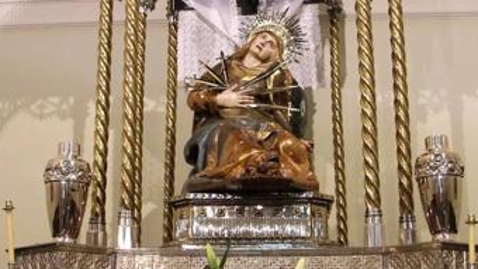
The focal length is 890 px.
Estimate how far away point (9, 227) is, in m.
4.785
